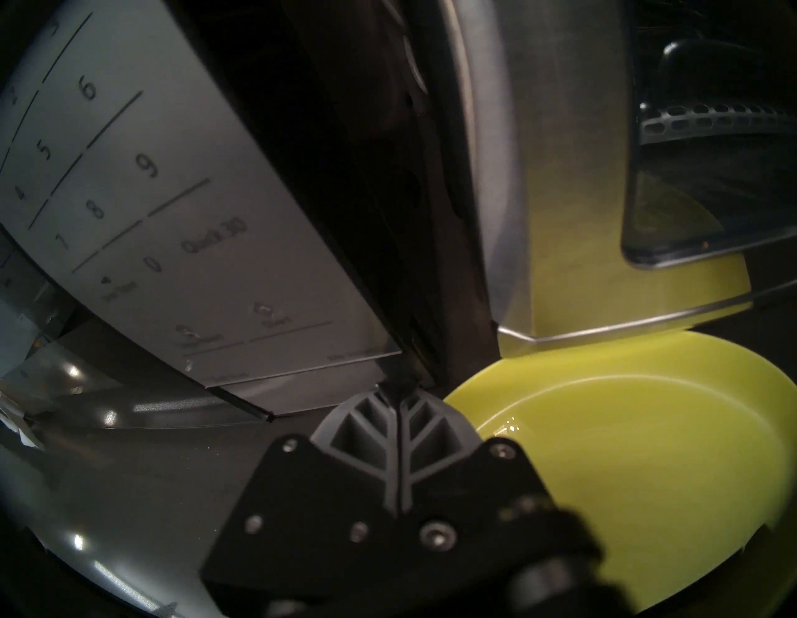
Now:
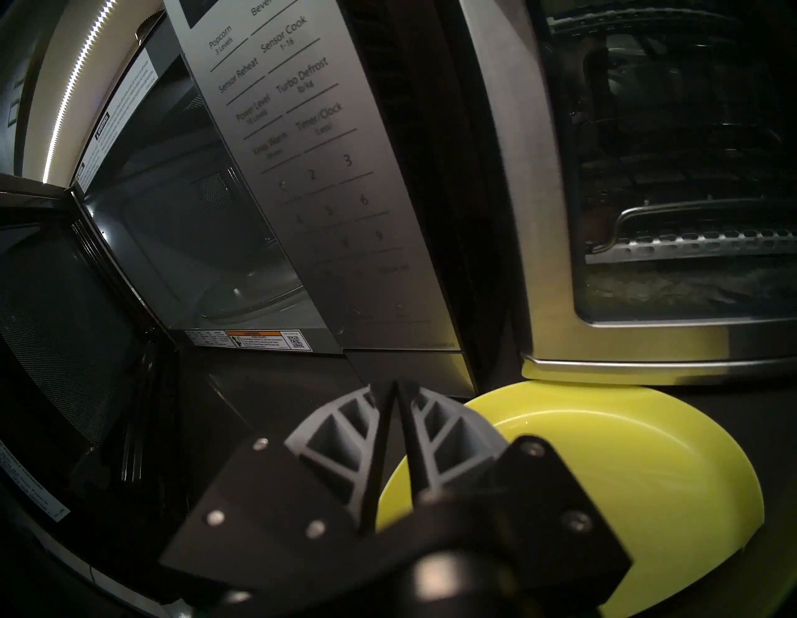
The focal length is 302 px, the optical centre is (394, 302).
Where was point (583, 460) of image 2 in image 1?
[609, 449]
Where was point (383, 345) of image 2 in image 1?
[267, 371]
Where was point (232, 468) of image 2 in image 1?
on the gripper
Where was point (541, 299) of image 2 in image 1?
[558, 234]
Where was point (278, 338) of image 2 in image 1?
hidden
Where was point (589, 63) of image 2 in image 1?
moved
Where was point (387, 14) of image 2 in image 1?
out of view
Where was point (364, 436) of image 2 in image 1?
on the gripper
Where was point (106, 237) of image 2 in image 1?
out of view
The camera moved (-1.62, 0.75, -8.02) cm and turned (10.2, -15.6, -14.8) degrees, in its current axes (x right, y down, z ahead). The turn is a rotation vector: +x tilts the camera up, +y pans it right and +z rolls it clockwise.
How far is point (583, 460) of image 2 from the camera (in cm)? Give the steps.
Match in image 1: (609, 449)
Lens distortion: too large to triangulate
Estimated depth ≈ 14.4 cm
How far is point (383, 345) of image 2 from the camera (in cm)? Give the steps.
Match in image 1: (267, 371)
Lens distortion: small
With the camera's turn undone = (267, 371) rotated by (-10.2, 15.6, 14.8) degrees = (332, 398)
Parallax in y = 398 − 345 = 53 px
Pixels from centre = 398 − 302 = 96 px
Depth = (focal length × move down − pixels from centre × move ahead) / parallax = (302 × 0.75 − 96 × (-8.02)) / 53 = (226.5 − (-769.92)) / 53 = 996.42 / 53 = 18.8 cm
